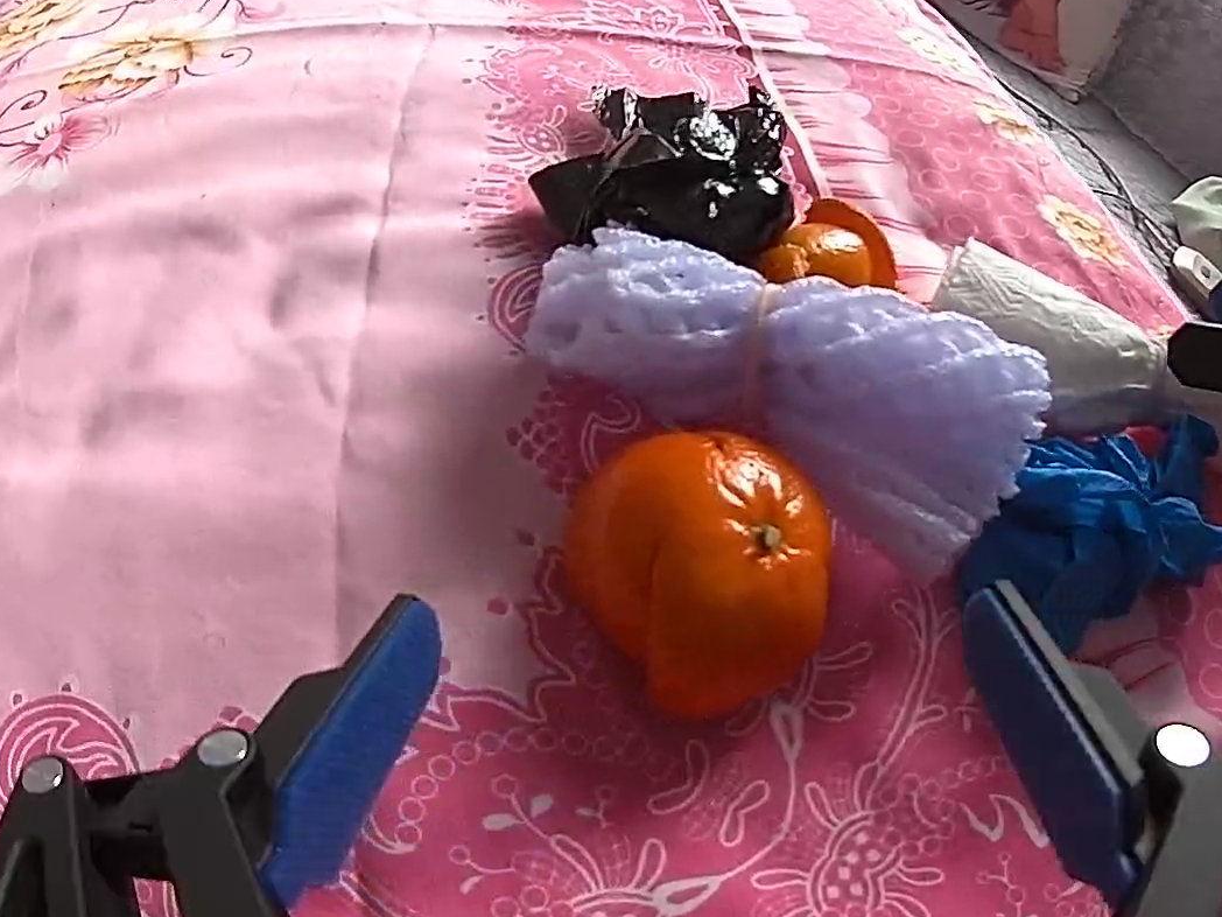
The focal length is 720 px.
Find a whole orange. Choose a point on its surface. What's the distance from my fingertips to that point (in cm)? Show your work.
Where the fingertips would meet: pixel (701, 592), depth ~ 13.1 cm
Whole orange: pixel (708, 558), depth ~ 13.2 cm
Ahead = object depth - fingertip depth = 13.2 - 13.1 = 0.1 cm
Right of the fingertips ~ 0.1 cm
Down from the fingertips ~ -0.6 cm
Straight-line distance = sqrt(ahead**2 + right**2 + down**2) = sqrt(0.1**2 + 0.1**2 + (-0.6)**2) = 0.6 cm
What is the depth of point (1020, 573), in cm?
16.6
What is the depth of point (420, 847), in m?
0.111
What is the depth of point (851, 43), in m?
0.364
